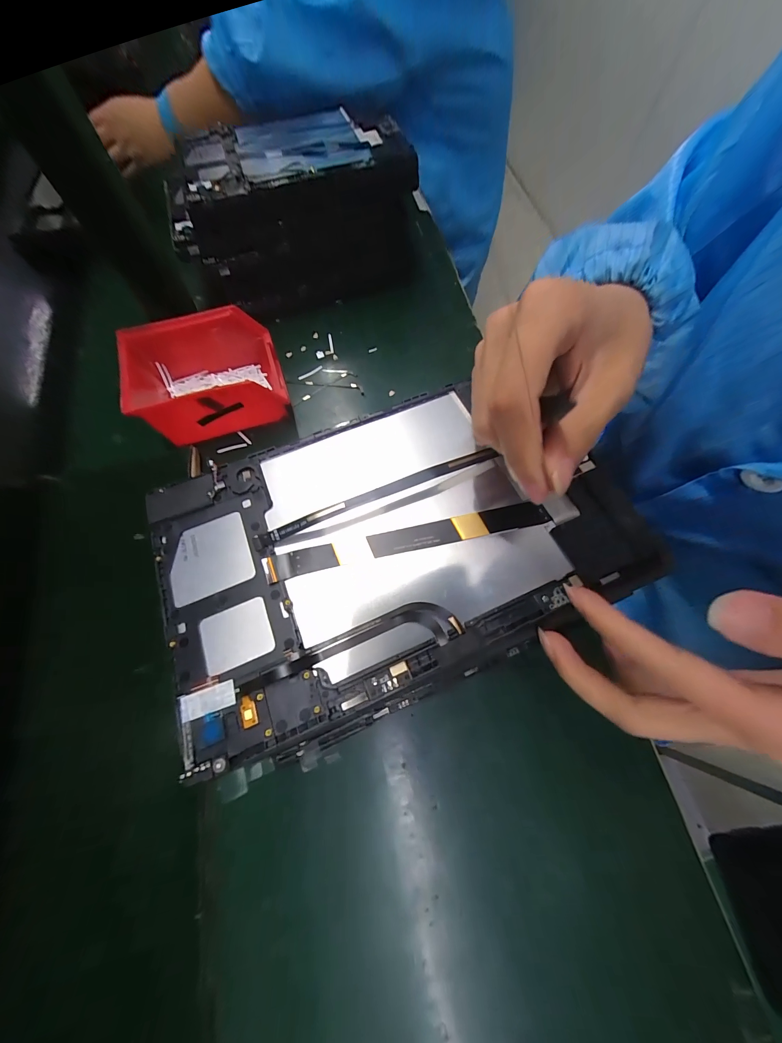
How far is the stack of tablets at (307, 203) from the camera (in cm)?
41.9
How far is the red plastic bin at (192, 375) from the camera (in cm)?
35.5
